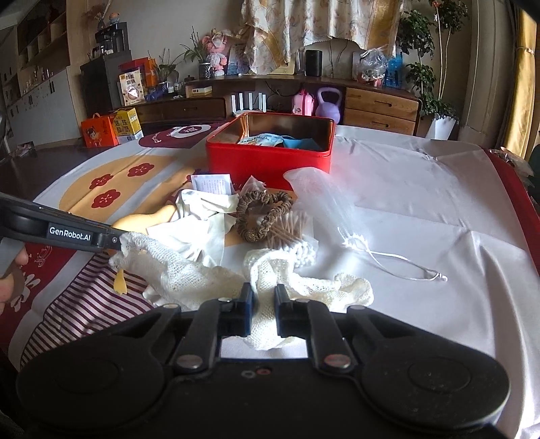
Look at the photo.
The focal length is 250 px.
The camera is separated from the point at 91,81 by 5.4 ft.
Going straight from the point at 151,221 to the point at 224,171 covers 0.5 ft.
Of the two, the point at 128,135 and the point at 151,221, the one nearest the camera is the point at 151,221.
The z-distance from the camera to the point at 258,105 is 5.7 ft.
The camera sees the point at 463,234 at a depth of 0.8 ft.
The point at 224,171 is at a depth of 1.2 ft.
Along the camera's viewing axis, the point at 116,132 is 6.1 ft out.
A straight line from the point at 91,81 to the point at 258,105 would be 5.5 ft long.
